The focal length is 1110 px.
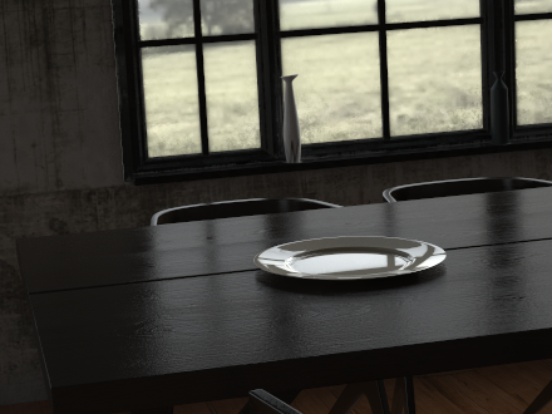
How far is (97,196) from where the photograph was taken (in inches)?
197

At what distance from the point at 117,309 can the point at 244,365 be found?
0.58 m

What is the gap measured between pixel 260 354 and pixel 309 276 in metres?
0.60

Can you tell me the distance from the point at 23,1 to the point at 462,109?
2.19m

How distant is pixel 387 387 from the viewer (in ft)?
16.8

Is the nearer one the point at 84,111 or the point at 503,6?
the point at 84,111

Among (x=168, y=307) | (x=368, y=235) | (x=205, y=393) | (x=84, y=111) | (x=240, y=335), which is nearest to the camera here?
(x=205, y=393)

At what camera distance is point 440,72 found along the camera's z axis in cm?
547

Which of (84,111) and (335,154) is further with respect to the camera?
(335,154)

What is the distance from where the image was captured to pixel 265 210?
14.2ft

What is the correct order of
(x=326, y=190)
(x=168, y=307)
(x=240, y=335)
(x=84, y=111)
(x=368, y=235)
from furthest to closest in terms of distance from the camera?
1. (x=326, y=190)
2. (x=84, y=111)
3. (x=368, y=235)
4. (x=168, y=307)
5. (x=240, y=335)

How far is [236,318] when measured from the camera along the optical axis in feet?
8.68

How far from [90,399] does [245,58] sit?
3.17m

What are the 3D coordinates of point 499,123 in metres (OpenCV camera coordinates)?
(1.07, -0.40, 5.44)

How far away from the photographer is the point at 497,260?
3112mm

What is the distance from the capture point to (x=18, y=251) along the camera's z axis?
3.53 metres

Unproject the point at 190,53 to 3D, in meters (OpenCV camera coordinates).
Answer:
(-0.40, -0.71, 5.12)

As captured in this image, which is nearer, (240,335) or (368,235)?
(240,335)

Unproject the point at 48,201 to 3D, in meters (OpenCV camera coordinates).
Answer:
(-1.02, -0.02, 4.94)

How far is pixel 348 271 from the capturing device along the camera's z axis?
3.05 m

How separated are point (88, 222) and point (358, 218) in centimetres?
166

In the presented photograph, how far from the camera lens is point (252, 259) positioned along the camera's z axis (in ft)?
10.7

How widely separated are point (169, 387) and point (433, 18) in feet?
11.6
